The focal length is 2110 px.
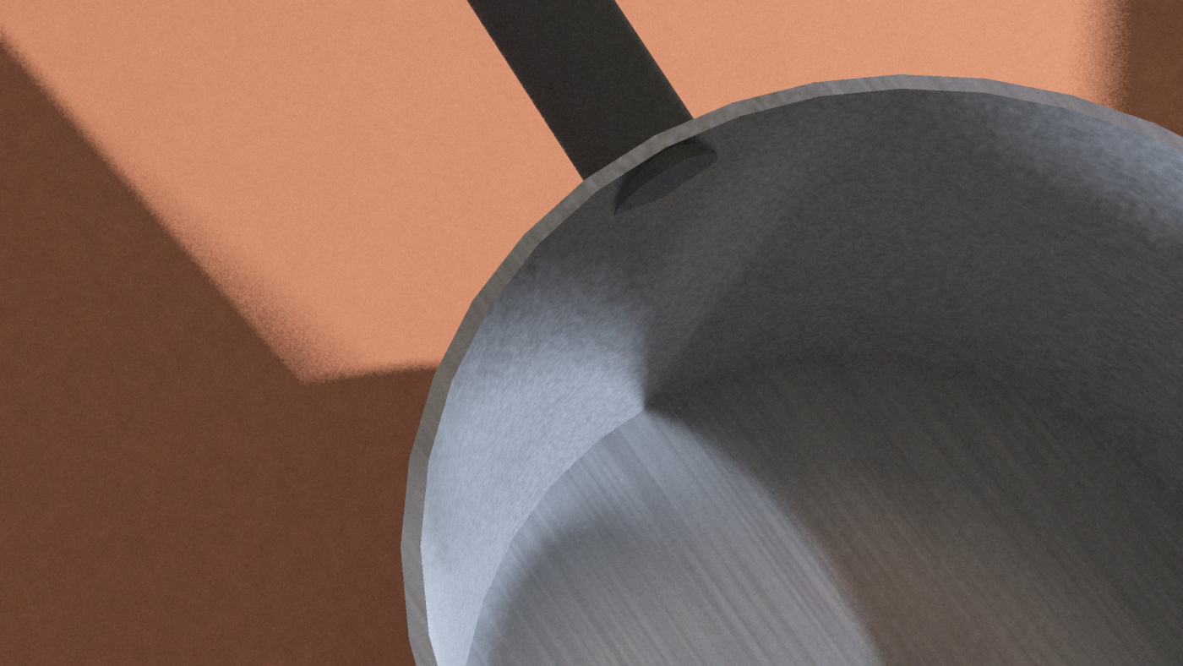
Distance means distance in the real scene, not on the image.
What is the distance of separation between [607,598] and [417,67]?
0.136 m

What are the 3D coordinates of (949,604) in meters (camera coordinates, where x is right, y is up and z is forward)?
(0.070, -0.053, 0.413)

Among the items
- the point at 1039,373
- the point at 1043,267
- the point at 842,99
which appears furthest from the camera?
the point at 1039,373

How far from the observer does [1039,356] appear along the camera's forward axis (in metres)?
0.424

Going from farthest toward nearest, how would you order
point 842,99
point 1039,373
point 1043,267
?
1. point 1039,373
2. point 1043,267
3. point 842,99

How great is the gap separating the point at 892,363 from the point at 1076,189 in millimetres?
74

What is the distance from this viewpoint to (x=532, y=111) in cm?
47.2

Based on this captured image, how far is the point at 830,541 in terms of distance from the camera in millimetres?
419

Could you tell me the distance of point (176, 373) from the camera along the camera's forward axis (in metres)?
0.439

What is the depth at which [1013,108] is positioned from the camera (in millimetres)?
363

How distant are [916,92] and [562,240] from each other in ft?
0.218

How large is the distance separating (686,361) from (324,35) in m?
0.123

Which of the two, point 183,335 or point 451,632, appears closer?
point 451,632

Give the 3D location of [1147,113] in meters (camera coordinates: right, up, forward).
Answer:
(0.125, 0.049, 0.475)

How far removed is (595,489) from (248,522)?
70 millimetres

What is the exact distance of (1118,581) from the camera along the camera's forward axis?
0.416m

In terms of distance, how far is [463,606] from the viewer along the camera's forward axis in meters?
0.388

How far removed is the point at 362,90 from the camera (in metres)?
0.474

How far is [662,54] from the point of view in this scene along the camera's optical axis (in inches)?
18.93

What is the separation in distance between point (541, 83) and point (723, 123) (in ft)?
0.107

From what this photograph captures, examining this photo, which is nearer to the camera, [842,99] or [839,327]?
[842,99]

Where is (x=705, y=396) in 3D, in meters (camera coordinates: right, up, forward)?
(0.024, -0.013, 0.434)
